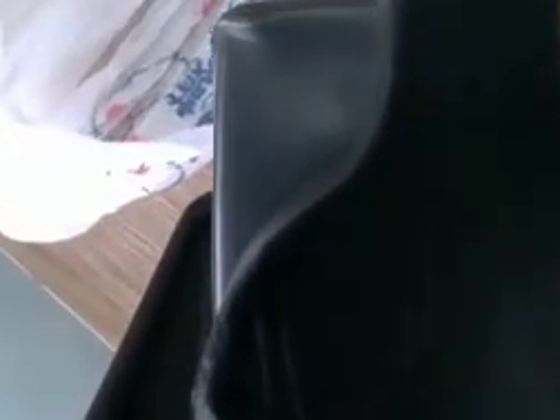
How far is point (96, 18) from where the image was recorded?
0.477 meters

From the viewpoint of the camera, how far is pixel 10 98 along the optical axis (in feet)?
1.423

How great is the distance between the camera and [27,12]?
474 mm

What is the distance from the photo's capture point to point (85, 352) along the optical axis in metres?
1.281

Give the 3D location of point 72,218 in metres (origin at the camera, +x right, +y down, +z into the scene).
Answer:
(-0.119, 0.005, 0.419)

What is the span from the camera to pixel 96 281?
0.437 metres

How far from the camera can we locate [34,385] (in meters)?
1.294

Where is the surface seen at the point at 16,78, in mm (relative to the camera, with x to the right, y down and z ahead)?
(-165, -82, 461)

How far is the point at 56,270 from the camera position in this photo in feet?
1.482

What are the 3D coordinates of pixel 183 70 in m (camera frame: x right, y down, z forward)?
(-0.060, -0.087, 0.458)

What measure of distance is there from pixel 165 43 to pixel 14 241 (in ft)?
0.528

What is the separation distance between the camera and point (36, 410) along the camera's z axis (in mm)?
1275

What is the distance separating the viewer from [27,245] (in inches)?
18.38
